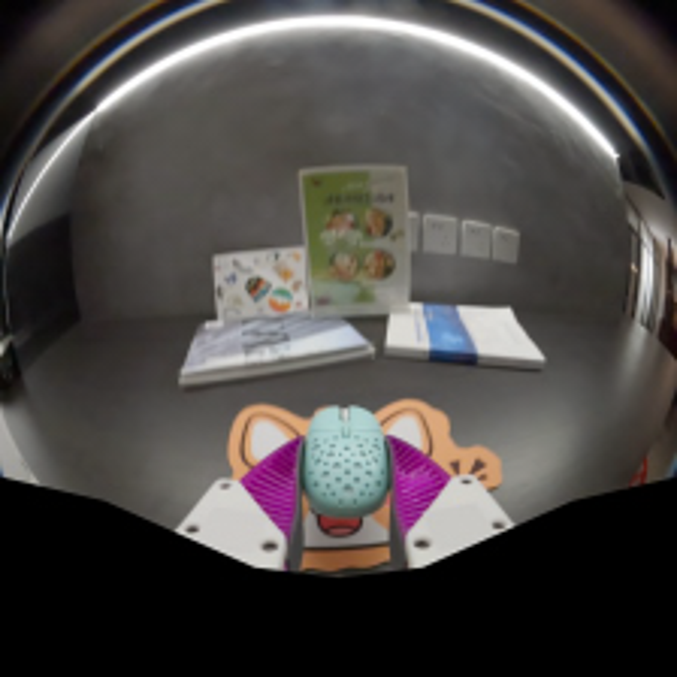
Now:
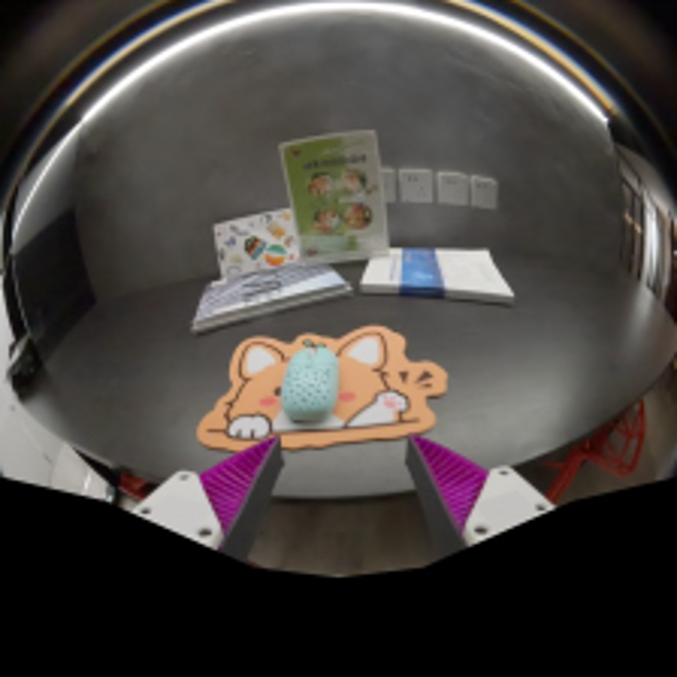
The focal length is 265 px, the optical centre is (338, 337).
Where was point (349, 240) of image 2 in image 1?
[366, 290]
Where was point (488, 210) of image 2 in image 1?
[508, 264]
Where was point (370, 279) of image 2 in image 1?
[394, 340]
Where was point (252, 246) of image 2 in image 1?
[255, 286]
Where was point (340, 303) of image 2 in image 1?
[360, 367]
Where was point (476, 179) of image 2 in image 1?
[499, 231]
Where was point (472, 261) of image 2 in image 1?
[497, 320]
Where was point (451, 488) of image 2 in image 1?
on the gripper
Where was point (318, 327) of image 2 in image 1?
[340, 398]
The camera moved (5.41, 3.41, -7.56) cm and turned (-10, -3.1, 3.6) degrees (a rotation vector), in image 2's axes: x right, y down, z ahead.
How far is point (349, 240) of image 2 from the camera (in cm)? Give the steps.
Match in image 1: (366, 290)
Lens distortion: small
Corrected for the turn = (366, 290) rotated by (10, 3.1, -3.6) degrees = (378, 237)
Shift in x = 378 - 349 = 29 px
Pixels from centre = 378 - 338 = 40 px
Depth = (focal length * move right - pixels from centre * move ahead) / shift = (265 * 5.41 - 40 * (-7.56)) / 29 = (1433.65 - (-302.4)) / 29 = 1736.05 / 29 = 59.9 cm
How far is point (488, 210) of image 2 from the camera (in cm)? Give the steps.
Match in image 1: (508, 264)
Lens distortion: too large to triangulate
Depth by eye ~ 59.5 cm
